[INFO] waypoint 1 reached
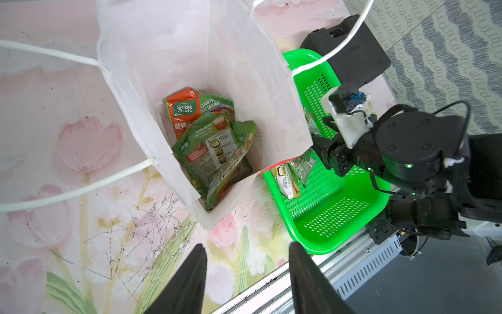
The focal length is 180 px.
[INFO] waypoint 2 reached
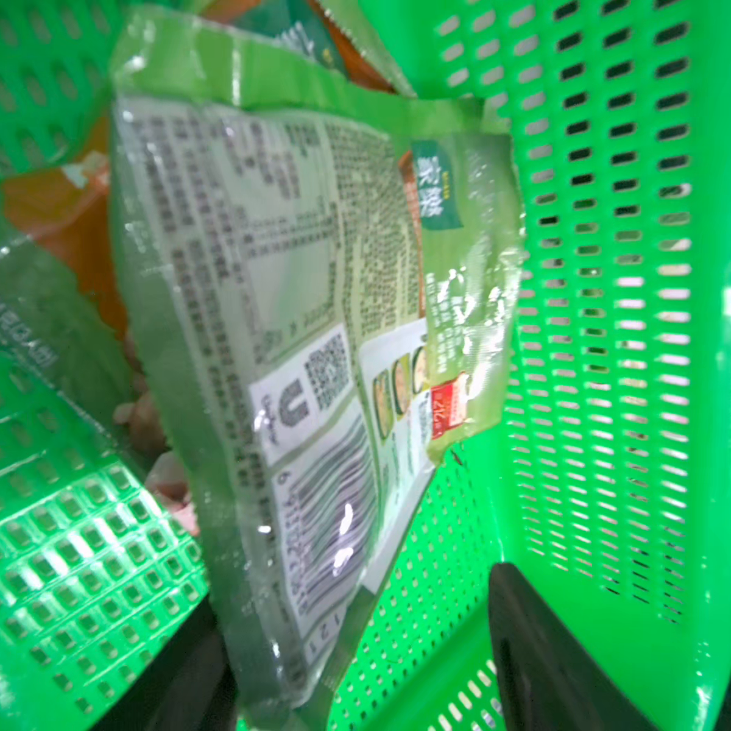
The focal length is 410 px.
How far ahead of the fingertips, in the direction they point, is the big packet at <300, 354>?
Roughly 6 mm.
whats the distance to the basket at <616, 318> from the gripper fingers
Roughly 116 mm.
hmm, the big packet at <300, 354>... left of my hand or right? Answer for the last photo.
Left.
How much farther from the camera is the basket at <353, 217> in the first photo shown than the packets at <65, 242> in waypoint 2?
276 mm.
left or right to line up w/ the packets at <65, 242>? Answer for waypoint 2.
Left.
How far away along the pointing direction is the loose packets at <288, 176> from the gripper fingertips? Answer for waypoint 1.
Roughly 206 mm.
